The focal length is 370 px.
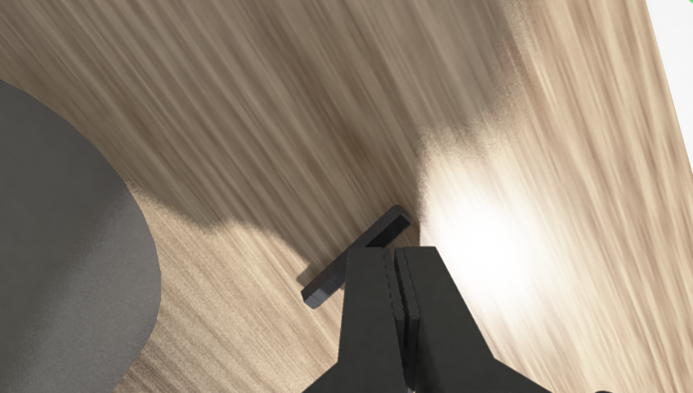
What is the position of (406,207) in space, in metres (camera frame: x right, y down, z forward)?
(0.015, 0.003, 0.090)

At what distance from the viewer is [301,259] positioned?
0.096 meters

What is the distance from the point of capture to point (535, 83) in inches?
3.13

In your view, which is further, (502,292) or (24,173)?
(502,292)

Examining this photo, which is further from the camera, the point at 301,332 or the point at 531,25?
the point at 301,332

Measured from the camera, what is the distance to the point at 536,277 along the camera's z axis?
0.318ft

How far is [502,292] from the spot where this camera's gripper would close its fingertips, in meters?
0.032

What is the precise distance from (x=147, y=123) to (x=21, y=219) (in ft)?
0.103

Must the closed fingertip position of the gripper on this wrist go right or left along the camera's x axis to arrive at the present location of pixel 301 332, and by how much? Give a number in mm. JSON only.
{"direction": "left", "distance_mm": 24}

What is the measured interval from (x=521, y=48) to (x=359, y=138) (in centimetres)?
3.9

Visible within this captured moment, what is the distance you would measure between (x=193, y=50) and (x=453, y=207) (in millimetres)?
69

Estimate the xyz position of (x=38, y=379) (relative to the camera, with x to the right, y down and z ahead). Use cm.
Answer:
(-5.0, 3.0, 6.0)

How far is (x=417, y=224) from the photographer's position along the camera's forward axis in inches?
3.62

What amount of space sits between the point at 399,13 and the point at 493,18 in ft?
0.063

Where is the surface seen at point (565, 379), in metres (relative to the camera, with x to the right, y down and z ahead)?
(0.065, 0.054, 0.109)

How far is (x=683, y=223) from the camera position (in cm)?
9.0

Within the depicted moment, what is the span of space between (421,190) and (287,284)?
0.143 feet

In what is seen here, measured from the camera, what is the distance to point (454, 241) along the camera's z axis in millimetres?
93

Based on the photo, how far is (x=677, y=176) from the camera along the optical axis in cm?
8.6

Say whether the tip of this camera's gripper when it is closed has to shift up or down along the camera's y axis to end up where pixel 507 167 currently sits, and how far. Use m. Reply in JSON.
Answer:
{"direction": "up", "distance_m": 0.028}

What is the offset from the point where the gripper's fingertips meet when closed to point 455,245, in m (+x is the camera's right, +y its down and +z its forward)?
(0.017, -0.009, 0.003)

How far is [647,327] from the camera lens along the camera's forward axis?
0.102 meters

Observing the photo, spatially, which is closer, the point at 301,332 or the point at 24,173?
the point at 24,173

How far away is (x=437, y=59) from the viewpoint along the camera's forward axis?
0.078m

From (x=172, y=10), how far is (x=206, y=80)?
1.5cm
